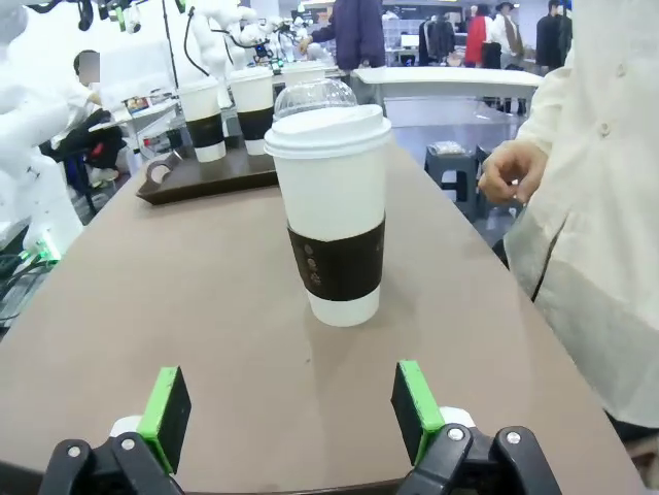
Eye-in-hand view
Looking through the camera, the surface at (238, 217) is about 52 centimetres away.
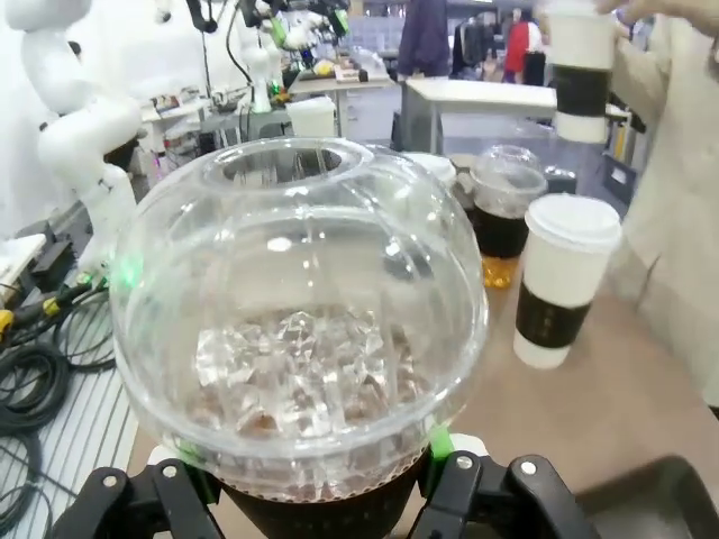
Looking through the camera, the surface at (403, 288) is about 9 centimetres away.
